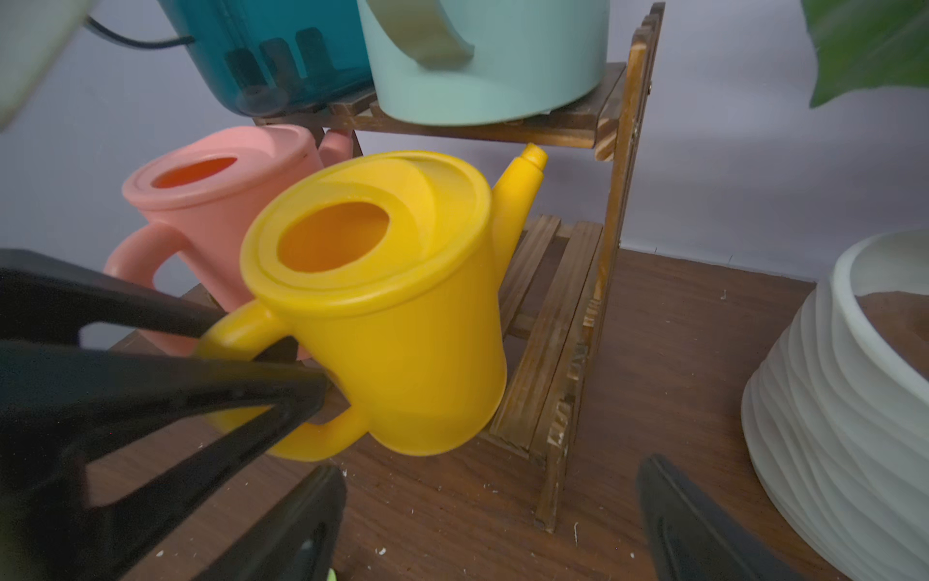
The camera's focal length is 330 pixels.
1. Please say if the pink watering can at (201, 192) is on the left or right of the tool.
Left.
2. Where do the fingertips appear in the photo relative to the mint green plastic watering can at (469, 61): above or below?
Below.
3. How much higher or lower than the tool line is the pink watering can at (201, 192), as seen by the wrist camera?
5.7 centimetres up.
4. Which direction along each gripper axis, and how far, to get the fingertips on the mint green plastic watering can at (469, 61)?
0.4 centimetres to the left, then 10.6 centimetres up, then 8.7 centimetres forward.
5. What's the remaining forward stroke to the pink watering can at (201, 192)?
10.3 centimetres.
